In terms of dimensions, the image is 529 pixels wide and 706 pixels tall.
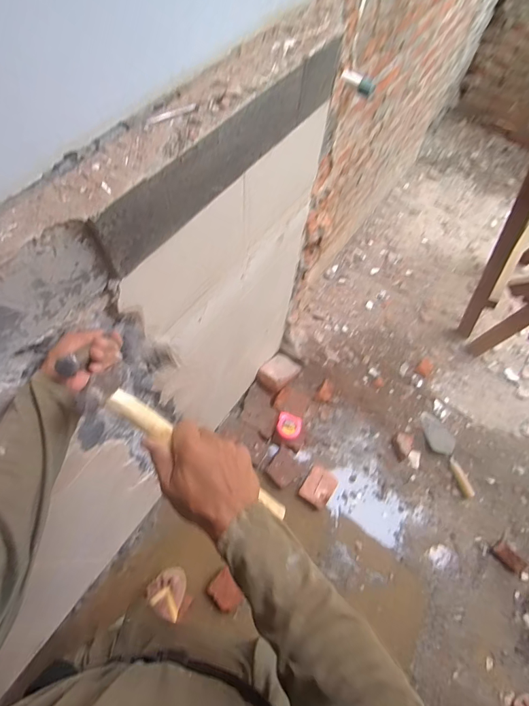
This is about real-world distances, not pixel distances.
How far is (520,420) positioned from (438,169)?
4.524ft

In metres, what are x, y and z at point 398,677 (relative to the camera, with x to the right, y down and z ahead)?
(0.108, 0.262, 0.312)

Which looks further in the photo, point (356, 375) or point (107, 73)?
point (356, 375)

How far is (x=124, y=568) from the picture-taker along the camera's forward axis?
1.208 metres

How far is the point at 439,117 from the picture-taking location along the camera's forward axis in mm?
2106

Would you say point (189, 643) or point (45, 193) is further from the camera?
point (189, 643)

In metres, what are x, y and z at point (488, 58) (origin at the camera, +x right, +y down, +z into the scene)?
(1.110, -1.456, 1.917)

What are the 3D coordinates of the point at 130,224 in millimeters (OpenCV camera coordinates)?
(-155, -148, 447)

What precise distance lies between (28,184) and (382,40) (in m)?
1.045

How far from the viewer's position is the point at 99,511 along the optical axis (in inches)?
33.61

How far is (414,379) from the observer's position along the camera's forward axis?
4.889ft

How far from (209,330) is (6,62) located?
510 millimetres

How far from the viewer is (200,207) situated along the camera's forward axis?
1.794 feet

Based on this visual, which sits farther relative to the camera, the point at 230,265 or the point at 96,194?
the point at 230,265

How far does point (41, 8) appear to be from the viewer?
408mm

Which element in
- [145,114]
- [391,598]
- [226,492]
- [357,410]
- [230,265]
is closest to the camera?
[226,492]

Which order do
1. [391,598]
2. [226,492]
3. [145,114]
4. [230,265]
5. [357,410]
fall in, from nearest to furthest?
1. [226,492]
2. [145,114]
3. [230,265]
4. [391,598]
5. [357,410]

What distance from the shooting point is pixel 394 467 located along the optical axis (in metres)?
1.395

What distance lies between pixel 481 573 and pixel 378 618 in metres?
0.372

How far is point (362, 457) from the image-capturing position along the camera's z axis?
1400 mm

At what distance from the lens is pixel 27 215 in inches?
15.00

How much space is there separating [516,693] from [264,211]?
1.513 metres

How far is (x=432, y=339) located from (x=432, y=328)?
2.01 inches
